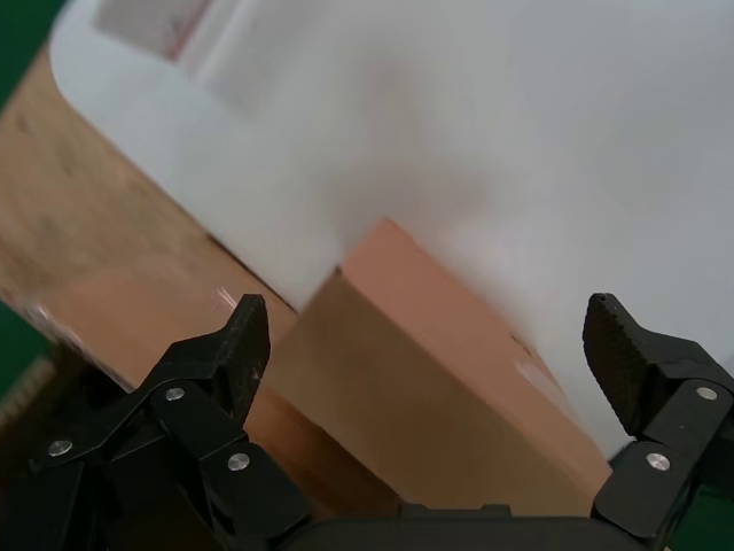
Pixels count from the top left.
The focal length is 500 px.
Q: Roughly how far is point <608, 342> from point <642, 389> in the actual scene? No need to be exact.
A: Close to 23 mm.
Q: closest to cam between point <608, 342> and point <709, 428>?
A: Point <709, 428> is nearer.
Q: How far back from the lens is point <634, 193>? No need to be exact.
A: Approximately 284 mm.
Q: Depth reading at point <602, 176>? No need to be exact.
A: I'd estimate 285 mm.
